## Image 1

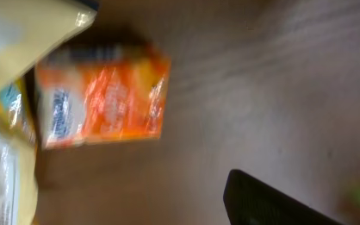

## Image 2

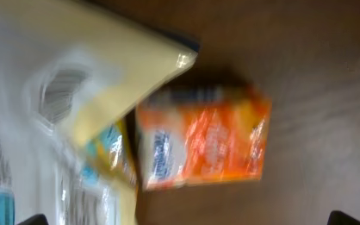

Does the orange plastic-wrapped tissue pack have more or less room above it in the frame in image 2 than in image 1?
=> More.
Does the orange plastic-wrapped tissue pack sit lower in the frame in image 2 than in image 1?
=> Yes.
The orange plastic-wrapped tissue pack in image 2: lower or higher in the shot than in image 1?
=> Lower.
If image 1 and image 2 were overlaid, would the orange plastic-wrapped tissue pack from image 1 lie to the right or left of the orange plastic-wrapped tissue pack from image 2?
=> Left.
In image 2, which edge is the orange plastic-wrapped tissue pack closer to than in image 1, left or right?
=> Right.
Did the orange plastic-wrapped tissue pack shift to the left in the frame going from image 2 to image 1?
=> Yes.
